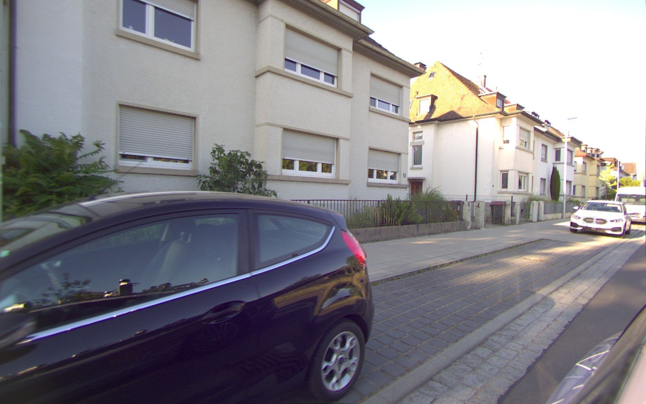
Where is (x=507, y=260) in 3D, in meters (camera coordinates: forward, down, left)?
(7.69, 1.38, -4.34)

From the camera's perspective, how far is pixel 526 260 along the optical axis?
25.5ft

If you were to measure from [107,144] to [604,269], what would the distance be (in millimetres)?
11180

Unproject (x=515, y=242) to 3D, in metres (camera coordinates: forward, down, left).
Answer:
(10.34, 1.31, -6.09)

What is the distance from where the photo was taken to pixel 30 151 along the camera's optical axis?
619cm

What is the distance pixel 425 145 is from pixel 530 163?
7619 millimetres

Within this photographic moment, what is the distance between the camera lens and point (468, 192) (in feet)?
79.5

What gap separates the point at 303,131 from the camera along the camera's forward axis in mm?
10711

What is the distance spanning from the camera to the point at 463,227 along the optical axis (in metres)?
13.3

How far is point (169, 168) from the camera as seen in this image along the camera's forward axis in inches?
335

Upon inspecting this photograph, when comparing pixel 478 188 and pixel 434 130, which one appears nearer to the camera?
pixel 478 188

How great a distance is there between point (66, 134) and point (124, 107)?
53.6 inches

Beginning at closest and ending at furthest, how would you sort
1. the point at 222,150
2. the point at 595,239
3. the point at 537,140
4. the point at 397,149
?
the point at 222,150, the point at 595,239, the point at 397,149, the point at 537,140

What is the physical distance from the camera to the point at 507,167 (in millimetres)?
23379

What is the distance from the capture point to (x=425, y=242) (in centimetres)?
944

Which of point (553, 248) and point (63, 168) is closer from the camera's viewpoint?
point (63, 168)

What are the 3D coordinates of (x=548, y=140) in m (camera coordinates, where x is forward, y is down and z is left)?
(31.39, -5.24, -21.58)

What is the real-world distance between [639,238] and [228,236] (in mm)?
16557

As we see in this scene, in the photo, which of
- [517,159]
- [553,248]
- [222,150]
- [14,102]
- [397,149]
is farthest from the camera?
[517,159]

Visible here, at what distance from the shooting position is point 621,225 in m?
13.2

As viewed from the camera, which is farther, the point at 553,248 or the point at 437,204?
the point at 437,204

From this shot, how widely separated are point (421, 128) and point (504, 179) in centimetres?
702

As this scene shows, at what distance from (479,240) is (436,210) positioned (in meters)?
2.13
